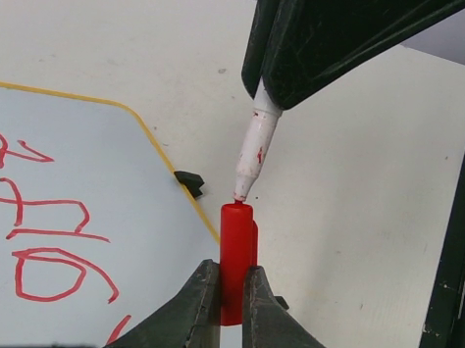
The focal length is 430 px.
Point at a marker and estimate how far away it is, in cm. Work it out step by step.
Position in the image: (266, 111)
Opposite edges: (243, 201), (269, 99)
Apparent size = sqrt((269 - 243)^2 + (201 - 99)^2) = 105 px
Physical size ≈ 3.4 cm
Depth = focal length * physical size / apparent size = 430 * 3.4 / 105 = 13.9 cm
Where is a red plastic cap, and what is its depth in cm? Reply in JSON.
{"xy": [239, 231], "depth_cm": 14.1}
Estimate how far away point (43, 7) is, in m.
0.612
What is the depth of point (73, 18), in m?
0.603
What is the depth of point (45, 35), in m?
0.576
